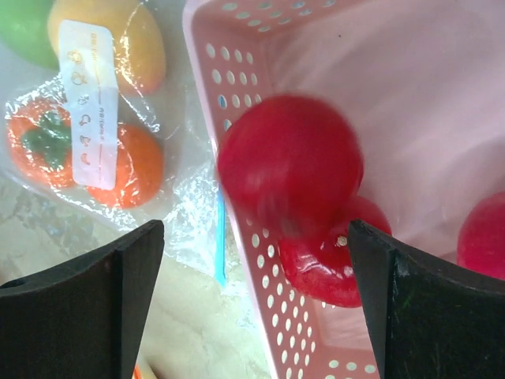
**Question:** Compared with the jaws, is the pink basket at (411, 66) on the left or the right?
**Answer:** right

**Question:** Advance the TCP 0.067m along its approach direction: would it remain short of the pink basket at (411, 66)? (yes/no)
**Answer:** Yes

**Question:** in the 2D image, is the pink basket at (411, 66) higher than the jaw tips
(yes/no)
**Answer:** Yes

